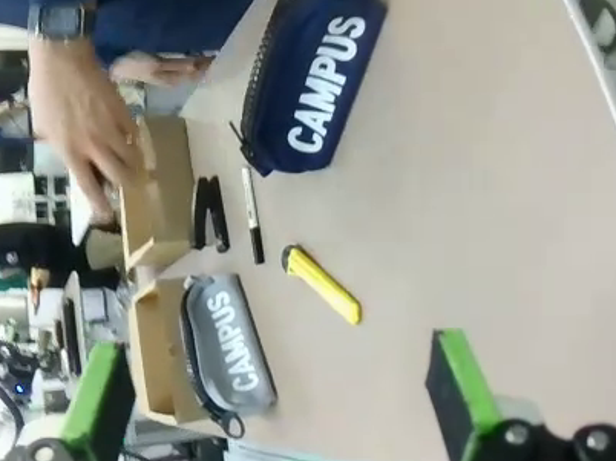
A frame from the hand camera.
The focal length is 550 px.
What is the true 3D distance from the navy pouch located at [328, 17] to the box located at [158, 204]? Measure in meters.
approx. 0.530 meters

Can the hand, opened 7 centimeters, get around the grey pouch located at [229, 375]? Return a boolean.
false

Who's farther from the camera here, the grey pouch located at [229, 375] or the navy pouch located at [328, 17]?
the grey pouch

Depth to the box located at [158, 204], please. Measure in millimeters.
approx. 921 millimeters

